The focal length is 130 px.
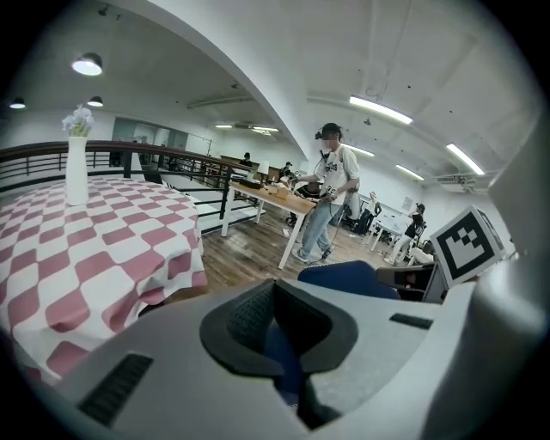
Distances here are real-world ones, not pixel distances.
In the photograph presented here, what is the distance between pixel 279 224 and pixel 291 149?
4.181 meters

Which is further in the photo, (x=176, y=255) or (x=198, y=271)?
(x=198, y=271)

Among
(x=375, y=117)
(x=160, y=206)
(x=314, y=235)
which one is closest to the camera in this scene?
(x=160, y=206)

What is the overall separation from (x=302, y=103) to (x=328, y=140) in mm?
2727

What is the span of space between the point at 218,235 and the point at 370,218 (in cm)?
493.4

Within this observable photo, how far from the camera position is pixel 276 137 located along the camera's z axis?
533.3 cm

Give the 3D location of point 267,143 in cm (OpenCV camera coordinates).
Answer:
(-27.8, -340.7, 548.5)

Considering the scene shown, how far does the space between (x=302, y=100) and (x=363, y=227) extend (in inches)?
177.54

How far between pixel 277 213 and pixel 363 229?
3.265 meters

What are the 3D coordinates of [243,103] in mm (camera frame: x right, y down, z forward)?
(-1062, -4023, 3665)

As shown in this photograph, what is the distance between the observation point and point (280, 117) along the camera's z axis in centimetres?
226.3

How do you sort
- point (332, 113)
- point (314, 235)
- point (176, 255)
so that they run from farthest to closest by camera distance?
point (332, 113)
point (314, 235)
point (176, 255)

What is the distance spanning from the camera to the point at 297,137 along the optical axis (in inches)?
137.04

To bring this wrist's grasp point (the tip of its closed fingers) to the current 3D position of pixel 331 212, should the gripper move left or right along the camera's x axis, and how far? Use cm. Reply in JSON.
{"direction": "right", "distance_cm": 67.9}

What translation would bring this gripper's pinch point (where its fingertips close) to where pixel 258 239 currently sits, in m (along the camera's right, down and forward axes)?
(-0.246, 0.285, 1.857)

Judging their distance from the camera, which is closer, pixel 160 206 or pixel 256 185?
pixel 160 206

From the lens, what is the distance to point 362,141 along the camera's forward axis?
4.079 m

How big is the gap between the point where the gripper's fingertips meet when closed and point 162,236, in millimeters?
342

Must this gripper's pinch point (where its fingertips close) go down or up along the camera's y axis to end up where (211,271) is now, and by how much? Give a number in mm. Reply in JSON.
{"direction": "down", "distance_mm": 457}

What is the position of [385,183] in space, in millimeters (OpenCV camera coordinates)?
(4724, -1436, 4425)

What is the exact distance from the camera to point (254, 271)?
4.220ft

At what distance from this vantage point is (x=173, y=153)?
37.47 inches

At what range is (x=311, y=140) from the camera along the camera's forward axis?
479.0 centimetres

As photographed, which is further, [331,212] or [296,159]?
[296,159]

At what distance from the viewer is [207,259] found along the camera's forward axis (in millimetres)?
1238

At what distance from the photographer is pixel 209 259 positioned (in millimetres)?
1231

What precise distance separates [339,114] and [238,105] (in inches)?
137.72
